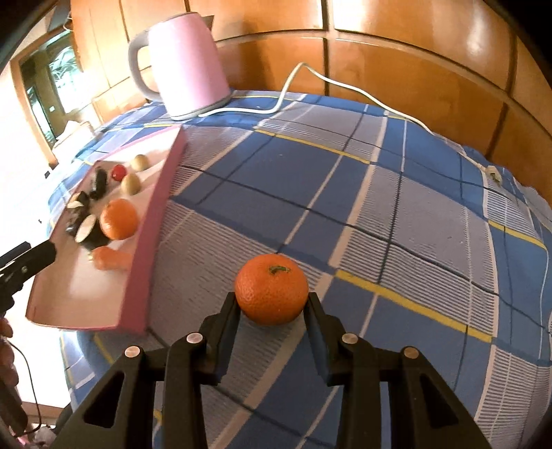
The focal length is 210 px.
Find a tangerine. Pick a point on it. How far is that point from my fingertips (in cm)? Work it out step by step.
Where the fingertips would meet: pixel (273, 299), depth ≈ 12.9 cm
Tangerine: pixel (271, 286), depth ≈ 9.7 cm
Ahead = object depth − fingertip depth = 9.7 − 12.9 = -3.2 cm
Right of the fingertips ≈ -0.1 cm
Down from the fingertips ≈ -1.6 cm
Straight-line distance = √(ahead² + right² + down²) = √((-3.2)² + (-0.1)² + (-1.6)²) = 3.6 cm
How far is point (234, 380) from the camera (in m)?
0.105
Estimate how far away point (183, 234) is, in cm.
17.5
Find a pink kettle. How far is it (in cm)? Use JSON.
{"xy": [188, 74], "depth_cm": 28.6}
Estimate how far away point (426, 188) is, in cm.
19.2
